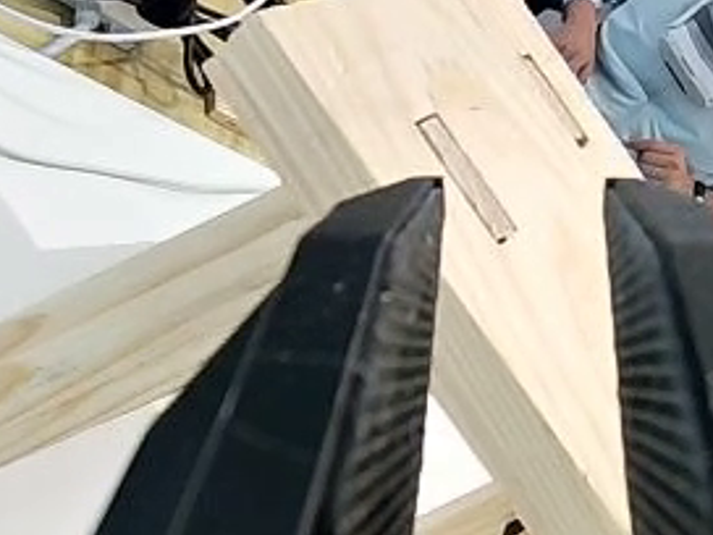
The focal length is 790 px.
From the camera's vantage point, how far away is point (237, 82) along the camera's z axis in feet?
0.582

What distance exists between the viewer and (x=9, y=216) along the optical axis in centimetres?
40.2

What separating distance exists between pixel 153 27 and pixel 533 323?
404mm

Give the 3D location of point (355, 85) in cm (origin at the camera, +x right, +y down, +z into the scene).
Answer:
(0.0, -4.1, 17.8)

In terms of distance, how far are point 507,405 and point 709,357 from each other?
0.375 feet

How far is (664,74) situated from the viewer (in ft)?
4.369

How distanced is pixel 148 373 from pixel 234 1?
0.485m

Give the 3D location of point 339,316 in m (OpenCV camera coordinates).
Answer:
(-0.001, 0.004, 0.069)

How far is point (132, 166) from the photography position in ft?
1.547

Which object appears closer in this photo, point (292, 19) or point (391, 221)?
point (391, 221)

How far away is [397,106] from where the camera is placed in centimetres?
18.4

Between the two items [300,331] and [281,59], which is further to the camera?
[281,59]

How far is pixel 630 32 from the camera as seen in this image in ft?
4.491

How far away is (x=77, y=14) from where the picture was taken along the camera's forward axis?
494 millimetres

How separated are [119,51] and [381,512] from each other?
1.628ft

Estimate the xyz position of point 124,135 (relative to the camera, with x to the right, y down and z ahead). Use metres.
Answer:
(-0.127, -0.076, 0.478)

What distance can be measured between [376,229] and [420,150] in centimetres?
10.7

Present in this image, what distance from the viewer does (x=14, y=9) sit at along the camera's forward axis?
1.548ft

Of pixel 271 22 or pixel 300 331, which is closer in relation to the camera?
pixel 300 331

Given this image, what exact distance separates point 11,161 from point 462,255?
0.309m

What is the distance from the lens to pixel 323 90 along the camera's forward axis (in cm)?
17.0
